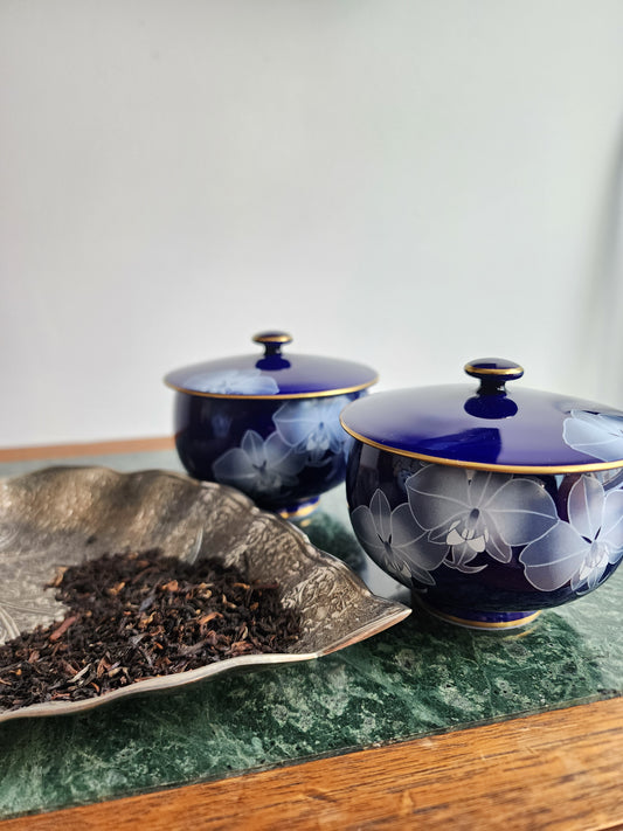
the depth at the blue porcelain bowl seen at 268,423?
433 mm
At what distance from the camera does the lid knob seen at 493,373 appear?
358 mm
Does the teacup lid seen at 272,374 lie beyond 600 mm of the camera? Yes or no?
No
In three-dimensional space, how far apart are the teacup foot seen at 480,617 and the lid knob seen at 493,373?
100 mm
